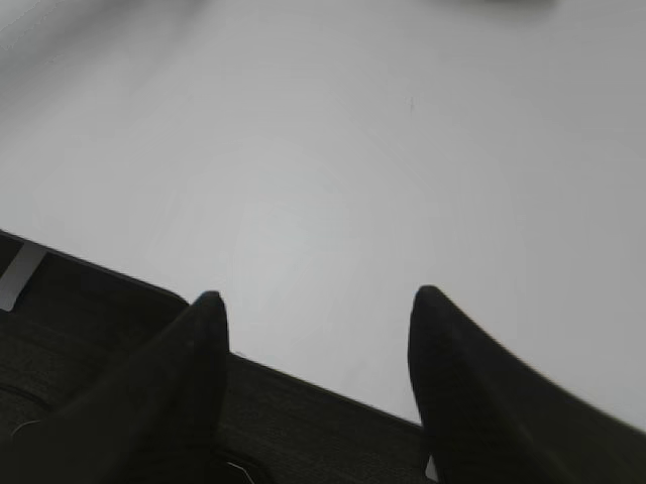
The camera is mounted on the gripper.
- quick q: the point at 450,357 farther from cam than the point at 33,282?
- no
- Range to the point at 302,189?
- About 36.8 cm.
- How much distance separates the camera from the point at 85,117?
- Estimated at 40.5 cm.
- Please tell me the depth of the point at 35,198 as seen from the camera.
- That's 37.2 cm.
- What's the straight distance from the point at 85,117 over to the point at 450,357?
- Estimated: 39.8 cm.
- what is distance between the point at 187,405 and the point at 35,198
- My estimate is 34.6 cm.
